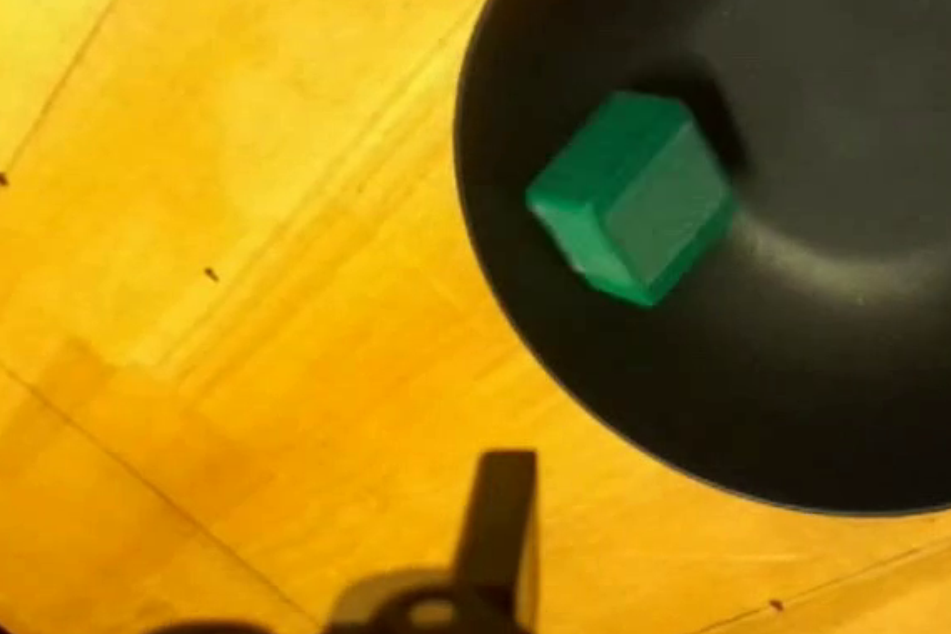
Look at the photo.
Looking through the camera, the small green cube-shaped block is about 308 mm away.
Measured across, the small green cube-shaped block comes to 49 mm.
